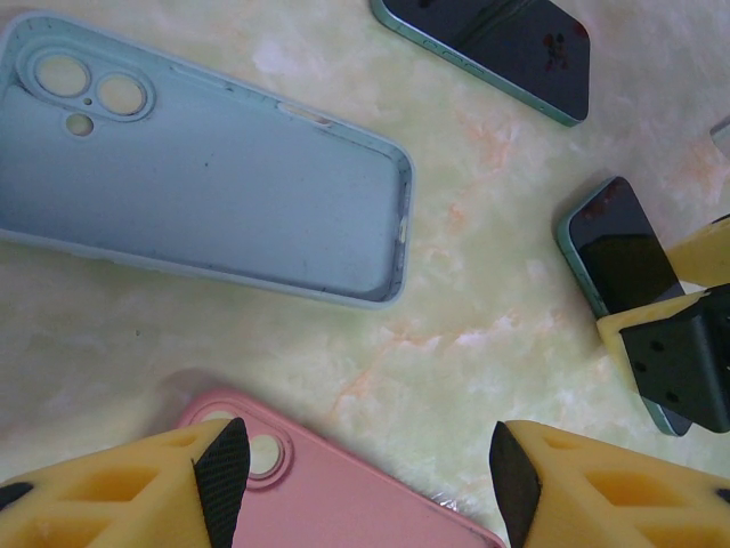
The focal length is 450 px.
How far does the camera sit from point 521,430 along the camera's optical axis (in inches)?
3.25

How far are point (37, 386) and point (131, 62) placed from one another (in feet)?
0.370

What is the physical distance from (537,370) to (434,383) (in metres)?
0.063

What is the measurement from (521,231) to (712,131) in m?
0.236

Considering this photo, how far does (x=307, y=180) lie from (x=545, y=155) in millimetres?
149

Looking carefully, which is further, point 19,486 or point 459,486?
point 459,486

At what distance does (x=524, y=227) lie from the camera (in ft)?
0.778

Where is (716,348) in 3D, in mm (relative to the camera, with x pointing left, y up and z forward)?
(-145, -31, 183)

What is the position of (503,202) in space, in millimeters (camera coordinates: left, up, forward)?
(-72, 37, 234)

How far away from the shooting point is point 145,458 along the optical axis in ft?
0.236

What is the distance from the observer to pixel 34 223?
13.7 cm

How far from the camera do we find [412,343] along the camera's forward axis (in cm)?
19.5

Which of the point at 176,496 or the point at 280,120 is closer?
the point at 176,496

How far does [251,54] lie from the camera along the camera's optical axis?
0.184 meters

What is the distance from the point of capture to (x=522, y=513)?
78mm

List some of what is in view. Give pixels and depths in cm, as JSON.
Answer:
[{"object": "pink case", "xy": [342, 502], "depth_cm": 16.7}]

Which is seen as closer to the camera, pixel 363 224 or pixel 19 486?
pixel 19 486

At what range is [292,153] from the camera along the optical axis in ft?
0.594
